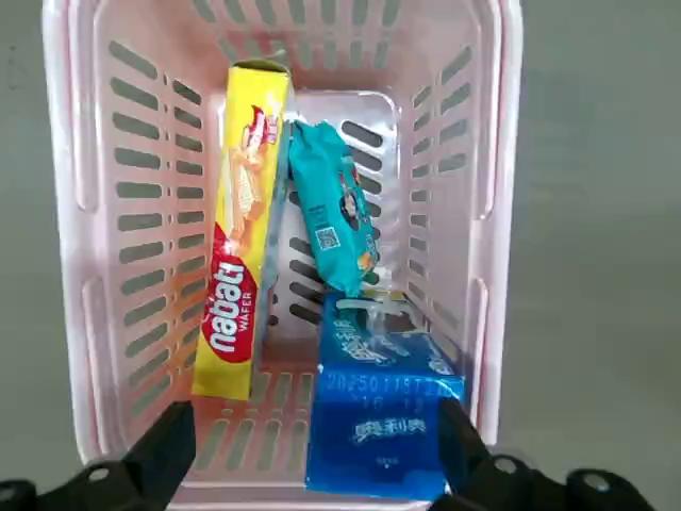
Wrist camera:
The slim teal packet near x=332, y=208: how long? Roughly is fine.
Maybe 5 in.
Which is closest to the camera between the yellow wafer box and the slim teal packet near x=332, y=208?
I'd say the yellow wafer box.
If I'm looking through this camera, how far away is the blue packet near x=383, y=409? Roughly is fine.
Maybe 6 in.
